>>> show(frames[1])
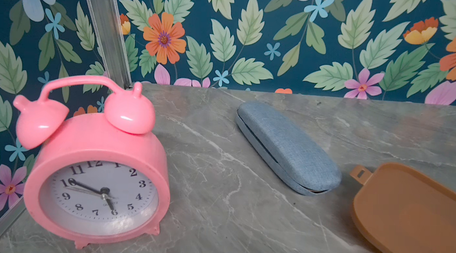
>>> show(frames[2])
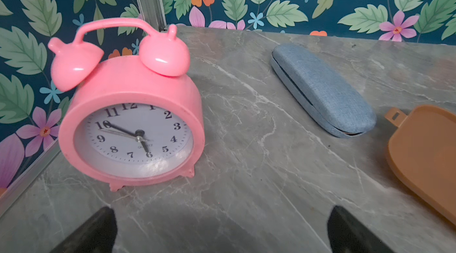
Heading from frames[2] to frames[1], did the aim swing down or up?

up

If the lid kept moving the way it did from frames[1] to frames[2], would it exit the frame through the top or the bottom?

the top

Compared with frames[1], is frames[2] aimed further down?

yes

